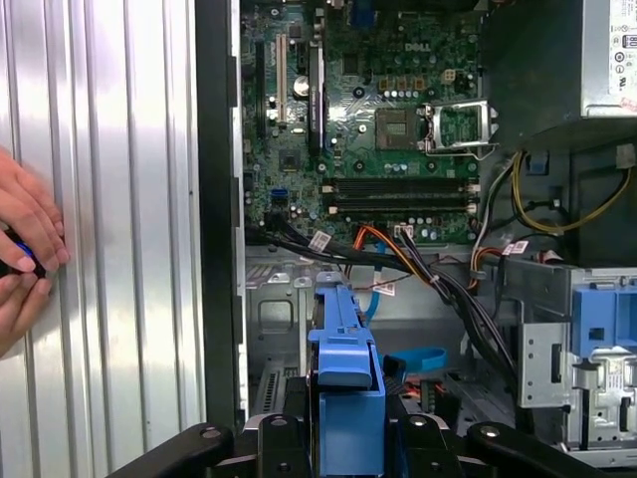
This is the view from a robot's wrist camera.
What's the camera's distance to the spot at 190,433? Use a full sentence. The camera depth at the spot at 190,433 is 104 mm.
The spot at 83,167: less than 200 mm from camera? no
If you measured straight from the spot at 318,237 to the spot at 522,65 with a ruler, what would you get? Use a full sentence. The distance from the spot at 318,237 to the spot at 522,65 is 233 mm.
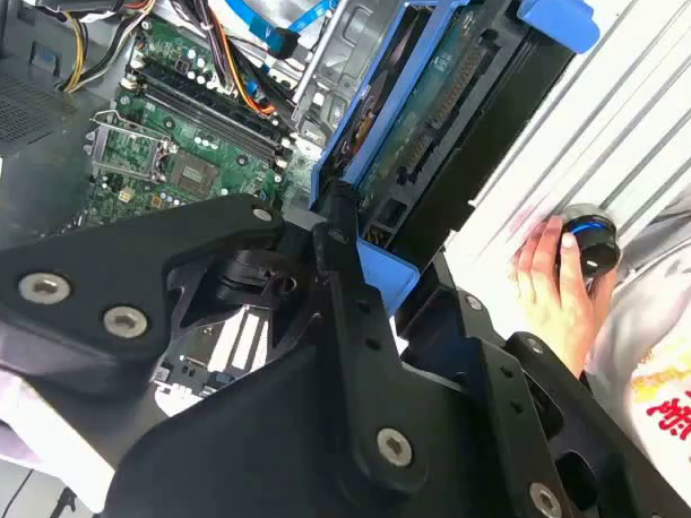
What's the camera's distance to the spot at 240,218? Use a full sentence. The camera depth at the spot at 240,218 is 104 mm.
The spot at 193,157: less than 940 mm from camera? yes
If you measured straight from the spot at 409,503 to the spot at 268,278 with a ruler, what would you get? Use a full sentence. The distance from the spot at 409,503 to the spot at 268,278 is 62 mm.
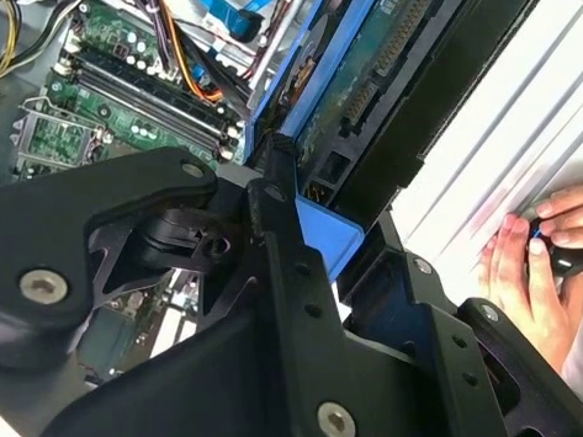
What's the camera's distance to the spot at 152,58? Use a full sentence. The camera depth at the spot at 152,58 is 396 mm.
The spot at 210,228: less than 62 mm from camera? no
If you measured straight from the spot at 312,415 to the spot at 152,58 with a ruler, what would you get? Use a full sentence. The distance from the spot at 312,415 to the spot at 152,58 is 386 mm.
